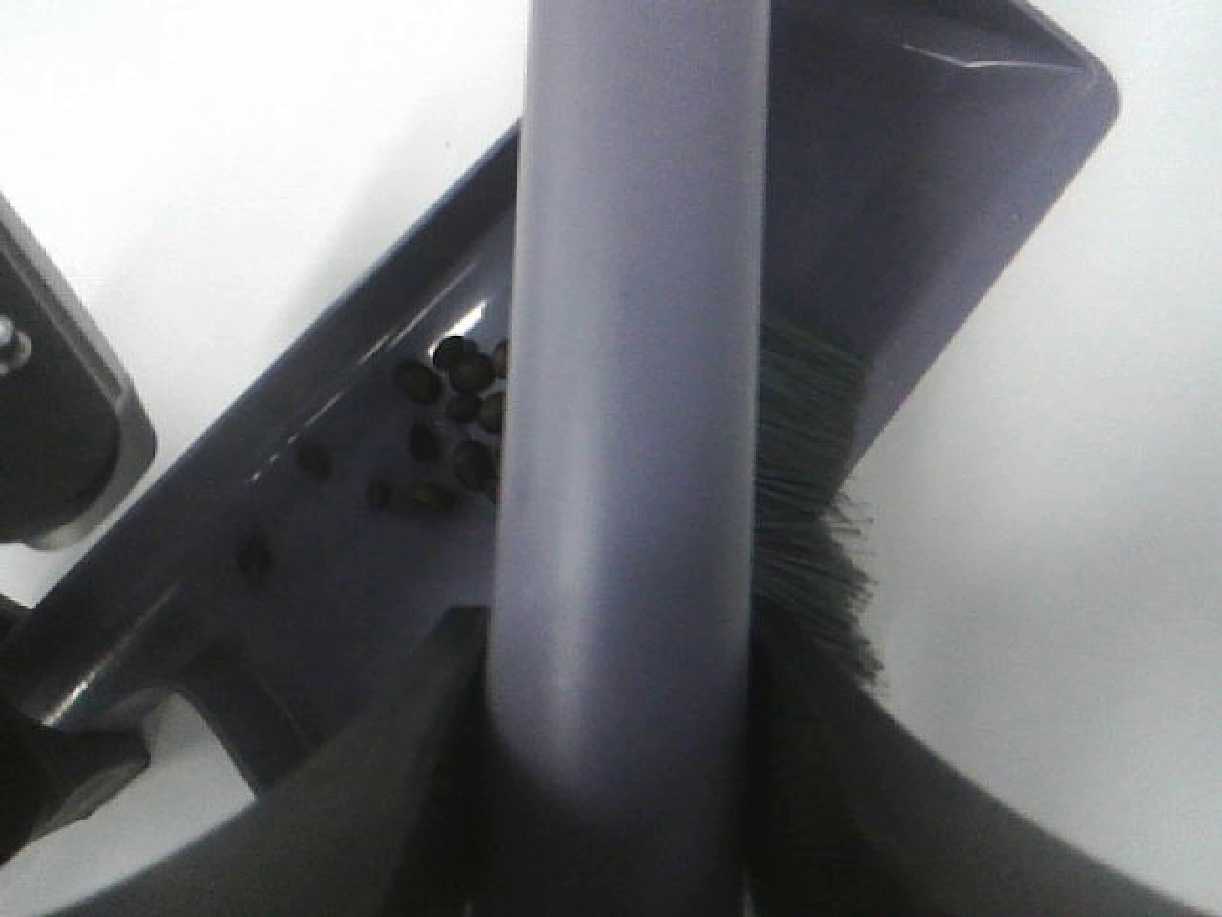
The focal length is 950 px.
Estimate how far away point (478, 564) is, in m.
0.204
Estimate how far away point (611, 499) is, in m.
0.099
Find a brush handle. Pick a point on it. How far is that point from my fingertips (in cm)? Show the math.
Where the fingertips would meet: pixel (613, 673), depth: about 12.0 cm
Brush handle: pixel (617, 650), depth: about 9.7 cm
Forward = object depth - fingertip depth = 9.7 - 12.0 = -2.3 cm
Right of the fingertips: about 0.0 cm
Down from the fingertips: about -0.8 cm
Distance = sqrt(forward^2 + right^2 + down^2) = sqrt((-2.3)^2 + 0.0^2 + (-0.8)^2) = 2.4 cm
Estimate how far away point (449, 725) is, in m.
0.092
